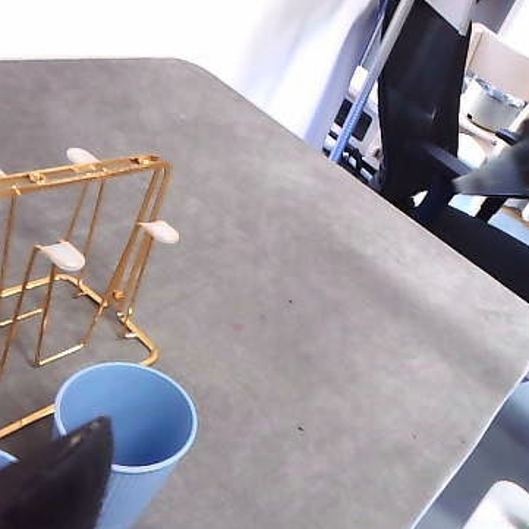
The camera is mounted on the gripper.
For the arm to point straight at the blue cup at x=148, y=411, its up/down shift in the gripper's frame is 15.3 centimetres down.
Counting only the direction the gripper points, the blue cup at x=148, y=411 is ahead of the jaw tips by 27.8 centimetres.
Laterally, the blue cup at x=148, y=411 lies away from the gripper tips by 12.7 centimetres left.
